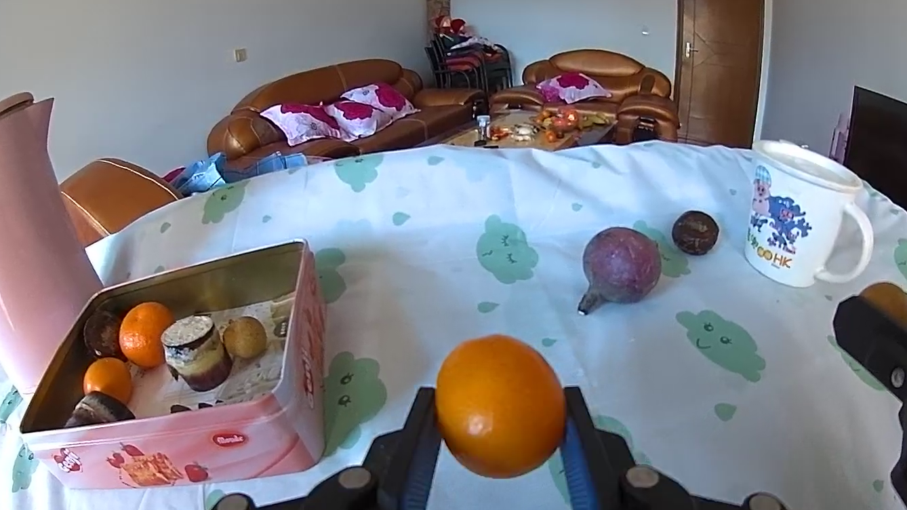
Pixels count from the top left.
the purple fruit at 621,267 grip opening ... 0.048 metres
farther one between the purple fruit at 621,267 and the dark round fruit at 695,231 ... the dark round fruit
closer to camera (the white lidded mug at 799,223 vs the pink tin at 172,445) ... the pink tin
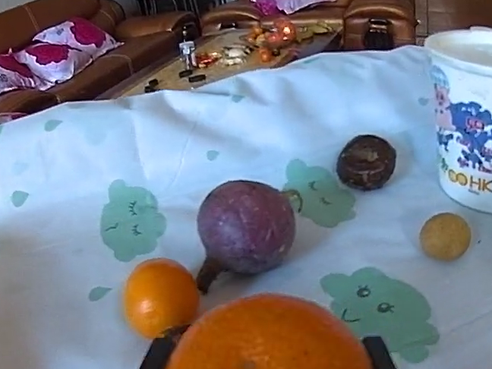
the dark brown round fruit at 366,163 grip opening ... 0.037 metres
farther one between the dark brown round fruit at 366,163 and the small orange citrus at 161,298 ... the dark brown round fruit
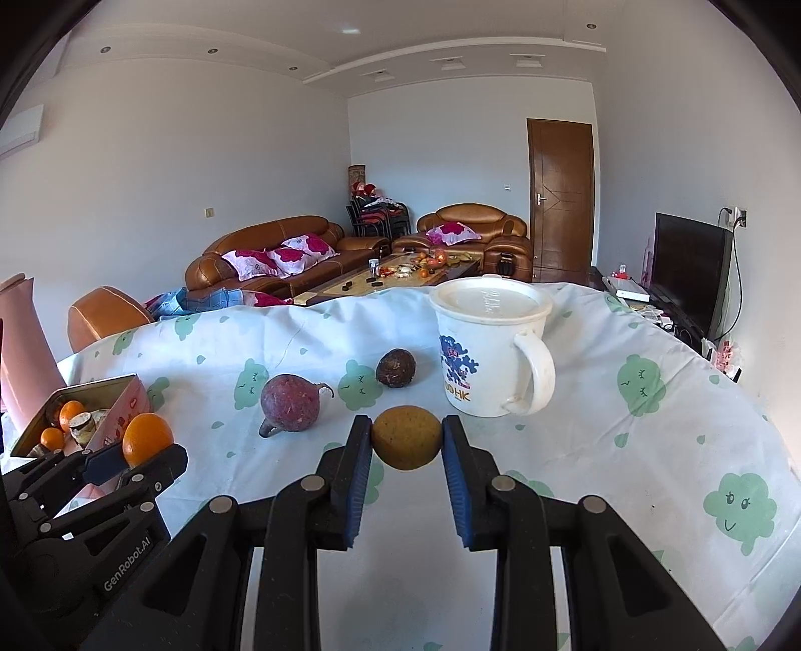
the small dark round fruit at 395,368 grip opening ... 0.037 metres
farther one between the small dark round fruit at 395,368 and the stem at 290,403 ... the small dark round fruit
